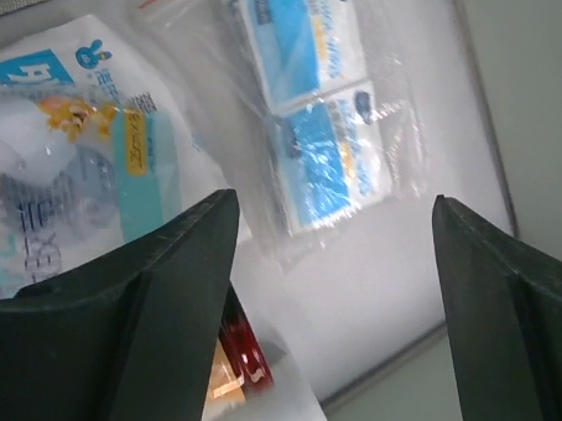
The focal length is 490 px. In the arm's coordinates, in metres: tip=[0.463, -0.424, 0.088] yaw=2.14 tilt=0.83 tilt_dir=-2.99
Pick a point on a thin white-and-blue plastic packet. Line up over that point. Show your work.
Thin white-and-blue plastic packet: at (275, 4)
Going straight down, the gripper lands at: (290, 176)
Error right in the image ≈ -0.005 m
Error up in the image ≈ 0.064 m
Image right, in the arm's axes = (cos(yaw), sin(yaw)) = (cos(2.14), sin(2.14)) = (-0.539, 0.842)
Image up, in the arm's axes = (-sin(yaw), cos(yaw)) = (-0.842, -0.539)
Move = error right × image right + error up × image up = -0.005 × (-0.539, 0.842) + 0.064 × (-0.842, -0.539) = (-0.051, -0.039) m
Target = tip + move = (0.463, -0.424) + (-0.051, -0.039) = (0.412, -0.463) m
Length of the move = √((-0.051)² + (-0.039)²) = 0.064 m
Lined up before moving (within 0.02 m)? 0.064 ≥ 0.02, so no
